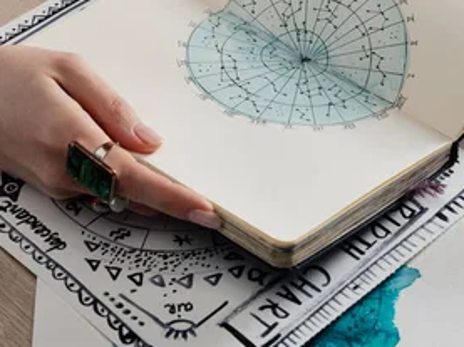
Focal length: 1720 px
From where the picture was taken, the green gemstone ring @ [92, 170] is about 75.4 cm away.
